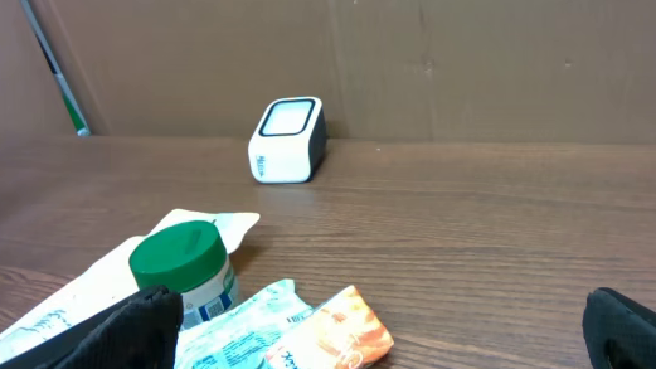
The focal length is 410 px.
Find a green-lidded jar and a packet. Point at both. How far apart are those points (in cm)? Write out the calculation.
Green-lidded jar: pixel (180, 258), depth ≈ 29.9 cm
Packet: pixel (339, 341), depth ≈ 27.4 cm
Difference across the image ≈ 13.0 cm
Depth difference = 29.9 - 27.4 = 2.5 cm
Straight-line distance = √(difference across the image² + depth difference²) = √(13.0² + 2.5²) = 13.2 cm
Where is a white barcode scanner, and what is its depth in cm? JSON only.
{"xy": [288, 139], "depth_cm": 56.1}
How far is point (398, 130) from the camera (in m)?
0.672
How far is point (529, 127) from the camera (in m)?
0.596
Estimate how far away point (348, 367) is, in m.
0.266
